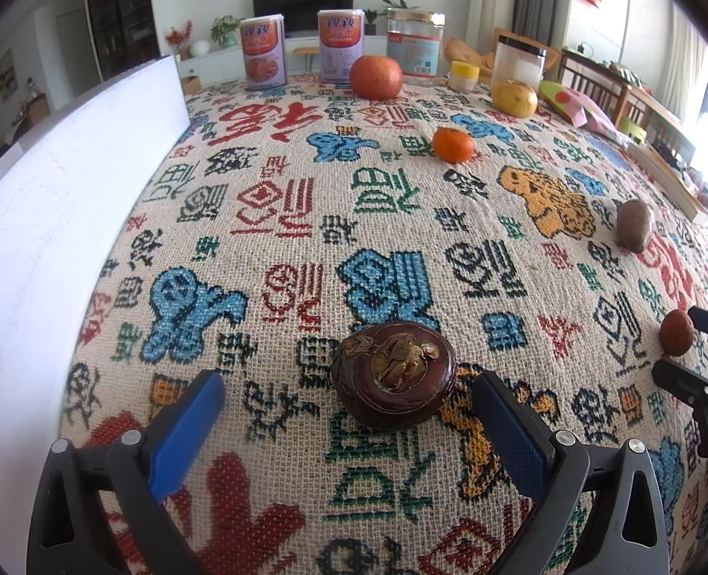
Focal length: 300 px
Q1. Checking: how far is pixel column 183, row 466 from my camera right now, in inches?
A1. 2.5

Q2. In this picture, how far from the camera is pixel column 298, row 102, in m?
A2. 0.300

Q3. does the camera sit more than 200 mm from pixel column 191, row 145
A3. Yep.

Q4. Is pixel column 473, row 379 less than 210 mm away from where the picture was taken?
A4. Yep.

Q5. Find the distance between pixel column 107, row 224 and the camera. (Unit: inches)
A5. 5.9

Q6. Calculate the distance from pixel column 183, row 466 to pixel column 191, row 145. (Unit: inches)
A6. 11.3

